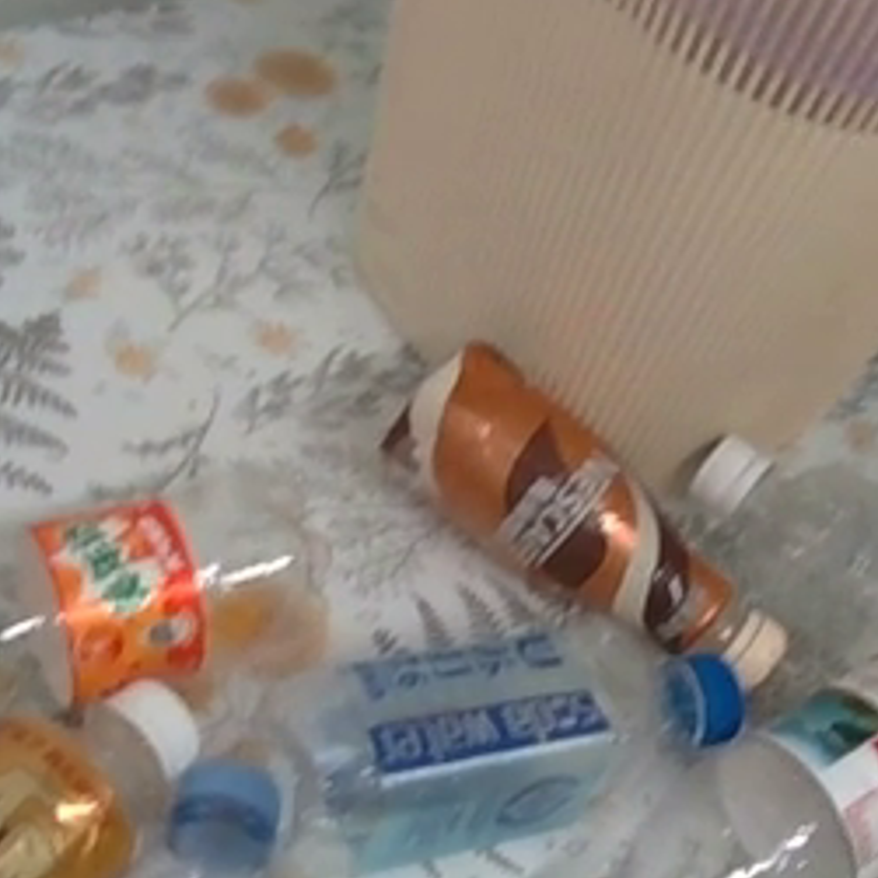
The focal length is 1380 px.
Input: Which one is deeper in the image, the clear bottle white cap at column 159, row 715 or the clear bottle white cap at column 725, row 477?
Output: clear bottle white cap at column 725, row 477
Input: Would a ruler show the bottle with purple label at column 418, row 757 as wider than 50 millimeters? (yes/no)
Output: Yes
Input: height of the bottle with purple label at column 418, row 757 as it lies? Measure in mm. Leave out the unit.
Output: 60
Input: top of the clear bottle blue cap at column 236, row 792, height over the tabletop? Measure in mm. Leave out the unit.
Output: 33
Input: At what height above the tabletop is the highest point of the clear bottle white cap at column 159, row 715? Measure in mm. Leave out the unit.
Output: 43
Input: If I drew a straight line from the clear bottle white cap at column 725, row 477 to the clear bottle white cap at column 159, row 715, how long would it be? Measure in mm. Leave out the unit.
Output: 240
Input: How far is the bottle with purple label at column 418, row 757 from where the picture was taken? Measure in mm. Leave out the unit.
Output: 396
